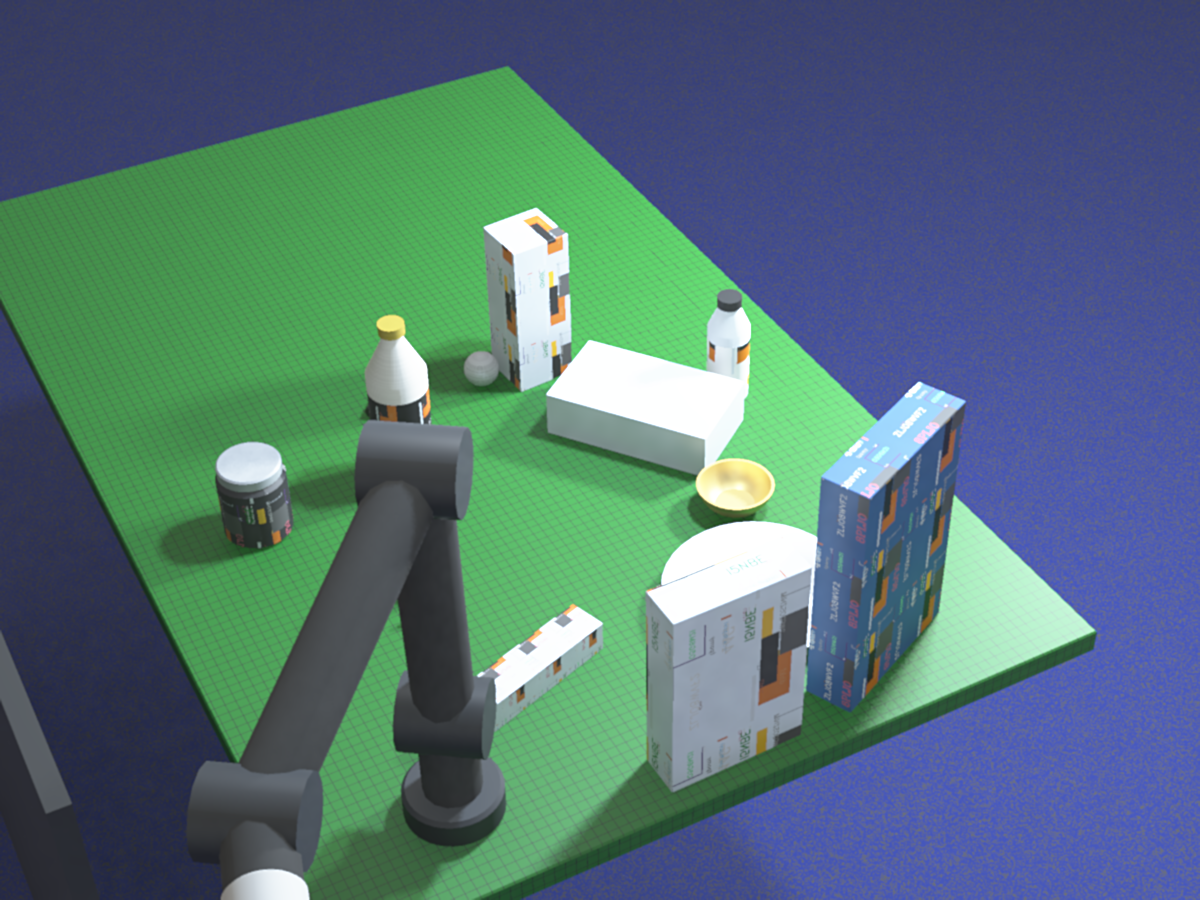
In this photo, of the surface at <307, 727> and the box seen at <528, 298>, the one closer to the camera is the surface at <307, 727>.
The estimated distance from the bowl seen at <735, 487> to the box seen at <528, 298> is 0.3 metres.
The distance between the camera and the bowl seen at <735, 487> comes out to 2.2 metres.
